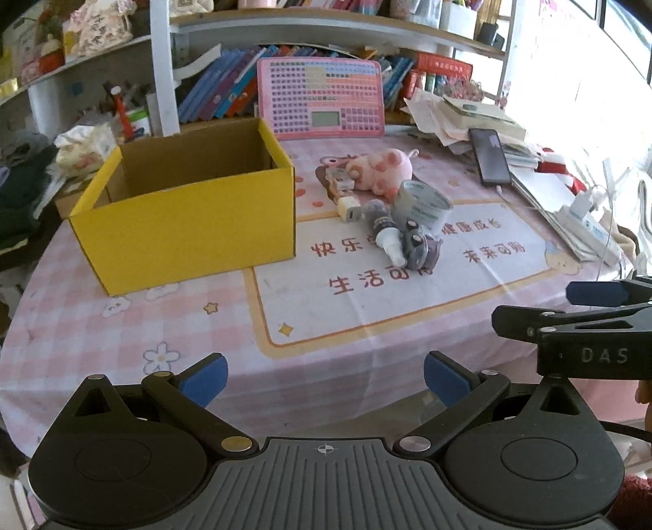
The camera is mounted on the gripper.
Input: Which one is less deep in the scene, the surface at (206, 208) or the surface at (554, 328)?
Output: surface at (554, 328)
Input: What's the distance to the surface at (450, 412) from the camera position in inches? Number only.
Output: 2.8
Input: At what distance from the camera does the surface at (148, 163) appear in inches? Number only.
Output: 15.5
